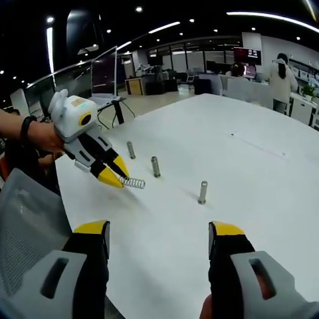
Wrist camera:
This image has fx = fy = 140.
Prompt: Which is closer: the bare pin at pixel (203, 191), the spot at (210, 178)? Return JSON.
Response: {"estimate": "bare pin at pixel (203, 191)"}

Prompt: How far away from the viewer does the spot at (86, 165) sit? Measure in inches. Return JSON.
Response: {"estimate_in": 9}

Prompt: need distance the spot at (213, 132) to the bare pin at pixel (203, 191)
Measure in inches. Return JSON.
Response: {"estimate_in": 13}

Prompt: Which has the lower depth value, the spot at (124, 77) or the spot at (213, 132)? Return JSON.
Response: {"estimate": "spot at (213, 132)"}

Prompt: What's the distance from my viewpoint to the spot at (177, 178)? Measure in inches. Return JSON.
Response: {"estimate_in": 14}

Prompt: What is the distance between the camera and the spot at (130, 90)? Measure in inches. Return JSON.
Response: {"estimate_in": 196}

